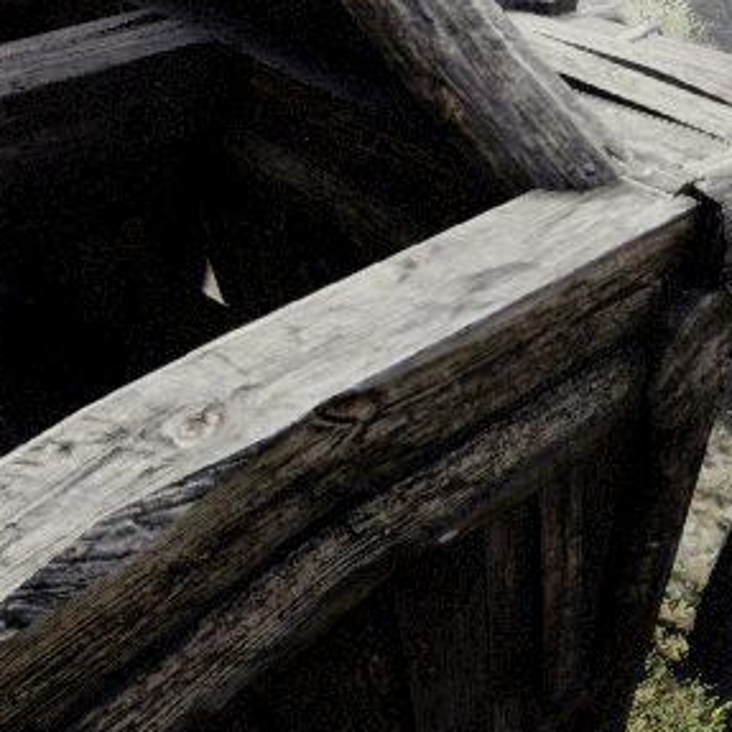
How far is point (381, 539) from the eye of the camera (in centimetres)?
223

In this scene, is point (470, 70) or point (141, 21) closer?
point (470, 70)

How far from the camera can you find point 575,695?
4537 millimetres

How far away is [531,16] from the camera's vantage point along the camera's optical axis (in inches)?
189

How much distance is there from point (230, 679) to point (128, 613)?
39 cm

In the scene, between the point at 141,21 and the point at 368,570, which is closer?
the point at 368,570

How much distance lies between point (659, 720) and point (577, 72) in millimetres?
5636

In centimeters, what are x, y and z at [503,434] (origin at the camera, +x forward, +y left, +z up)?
(246, -40, -21)

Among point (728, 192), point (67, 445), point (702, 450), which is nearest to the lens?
point (67, 445)

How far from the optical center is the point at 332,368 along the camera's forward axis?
78.4 inches

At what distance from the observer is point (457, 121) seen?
9.22 ft

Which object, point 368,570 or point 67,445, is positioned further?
point 368,570

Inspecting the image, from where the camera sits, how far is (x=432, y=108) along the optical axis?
2.86m

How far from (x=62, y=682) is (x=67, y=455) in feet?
1.59

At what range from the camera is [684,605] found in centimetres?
828

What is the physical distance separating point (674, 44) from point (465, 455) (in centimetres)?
342

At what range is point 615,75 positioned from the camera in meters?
4.05

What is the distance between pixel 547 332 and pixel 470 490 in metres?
0.51

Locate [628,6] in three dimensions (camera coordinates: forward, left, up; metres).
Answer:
(16.99, -5.19, 7.18)

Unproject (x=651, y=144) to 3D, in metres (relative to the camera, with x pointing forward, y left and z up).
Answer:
(3.47, -1.16, 0.91)

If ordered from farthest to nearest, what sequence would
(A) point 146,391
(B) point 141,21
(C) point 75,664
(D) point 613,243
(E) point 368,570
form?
1. (B) point 141,21
2. (D) point 613,243
3. (E) point 368,570
4. (A) point 146,391
5. (C) point 75,664

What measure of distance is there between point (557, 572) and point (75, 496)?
2192 millimetres

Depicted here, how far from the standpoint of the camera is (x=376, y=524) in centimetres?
220
